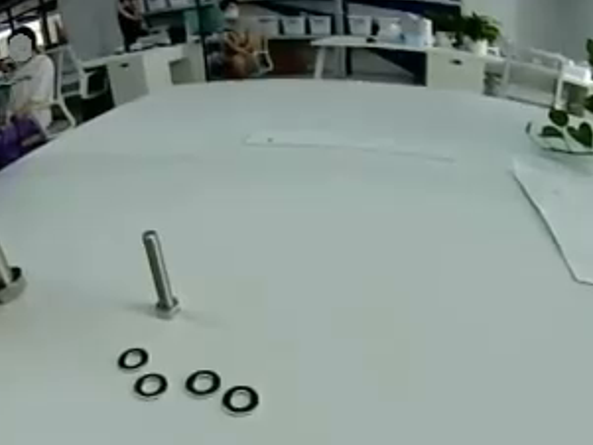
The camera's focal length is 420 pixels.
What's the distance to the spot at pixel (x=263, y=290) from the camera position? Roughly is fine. 29 centimeters
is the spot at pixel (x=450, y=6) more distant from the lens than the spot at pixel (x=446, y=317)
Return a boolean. true
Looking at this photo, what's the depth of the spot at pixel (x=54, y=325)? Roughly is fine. 26 centimeters
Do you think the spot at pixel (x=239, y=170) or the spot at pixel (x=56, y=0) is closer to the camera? the spot at pixel (x=239, y=170)
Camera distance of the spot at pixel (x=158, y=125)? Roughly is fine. 74 centimeters
